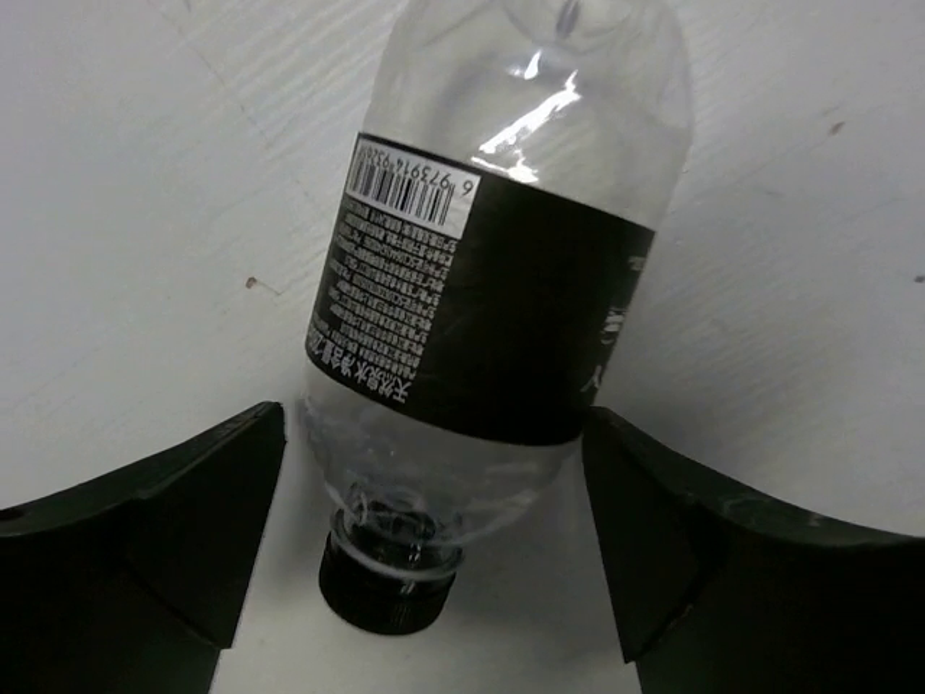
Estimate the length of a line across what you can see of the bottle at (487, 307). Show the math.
Real span ≈ 5.5 cm
Endpoints: (329, 257), (611, 347)
Span in the image = √((611 − 329)² + (347 − 257)²) = 296 px
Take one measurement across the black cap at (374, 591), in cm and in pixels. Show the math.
Real span ≈ 3.0 cm
Endpoints: (320, 575), (440, 611)
Span in the image = √((440 − 320)² + (611 − 575)²) = 125 px
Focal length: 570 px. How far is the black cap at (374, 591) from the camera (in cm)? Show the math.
Depth = focal length × real span ÷ span in the image = 570 × 3.0 ÷ 125 = 13.7 cm
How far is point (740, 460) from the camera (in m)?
0.148
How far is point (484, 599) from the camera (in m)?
0.165
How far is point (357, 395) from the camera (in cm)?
10.0
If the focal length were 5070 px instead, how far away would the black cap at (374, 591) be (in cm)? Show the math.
Depth = focal length × real span ÷ span in the image = 5070 × 3.0 ÷ 125 = 121.7 cm
